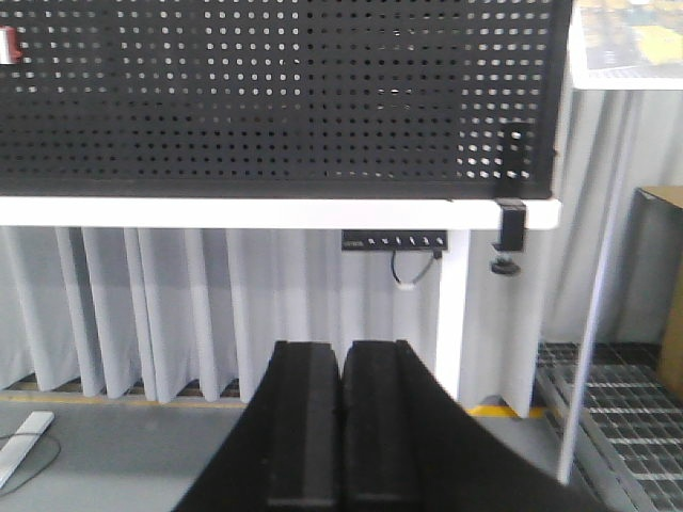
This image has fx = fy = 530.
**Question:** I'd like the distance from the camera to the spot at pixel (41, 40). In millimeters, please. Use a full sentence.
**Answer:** Relative to the camera, the spot at pixel (41, 40) sits at a depth of 594 mm.

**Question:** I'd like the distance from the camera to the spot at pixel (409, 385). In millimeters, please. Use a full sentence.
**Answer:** Relative to the camera, the spot at pixel (409, 385) sits at a depth of 97 mm.

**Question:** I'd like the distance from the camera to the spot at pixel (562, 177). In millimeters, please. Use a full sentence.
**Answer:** Relative to the camera, the spot at pixel (562, 177) sits at a depth of 1383 mm.

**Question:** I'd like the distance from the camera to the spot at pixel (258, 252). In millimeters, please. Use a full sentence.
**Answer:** Relative to the camera, the spot at pixel (258, 252) sits at a depth of 1420 mm.

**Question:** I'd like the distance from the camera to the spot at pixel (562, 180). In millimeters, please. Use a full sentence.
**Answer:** Relative to the camera, the spot at pixel (562, 180) sits at a depth of 1392 mm.

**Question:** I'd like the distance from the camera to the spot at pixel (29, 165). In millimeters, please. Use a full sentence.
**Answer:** Relative to the camera, the spot at pixel (29, 165) sits at a depth of 647 mm.

